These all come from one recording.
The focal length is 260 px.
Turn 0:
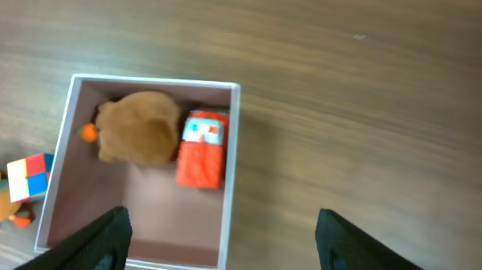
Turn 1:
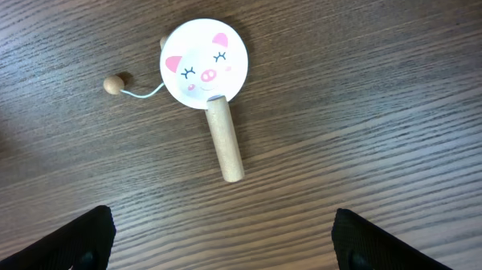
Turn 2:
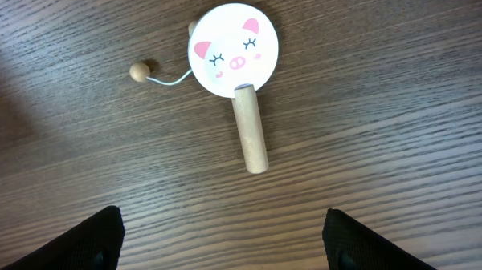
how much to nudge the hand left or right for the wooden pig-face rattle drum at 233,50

0.005 metres right

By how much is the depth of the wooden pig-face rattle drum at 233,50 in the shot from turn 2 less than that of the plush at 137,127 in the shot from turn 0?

0.152 metres

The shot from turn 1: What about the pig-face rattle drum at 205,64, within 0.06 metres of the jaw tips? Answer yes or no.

no

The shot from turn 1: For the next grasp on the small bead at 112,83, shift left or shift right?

left

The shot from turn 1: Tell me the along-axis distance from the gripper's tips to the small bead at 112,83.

0.080 metres

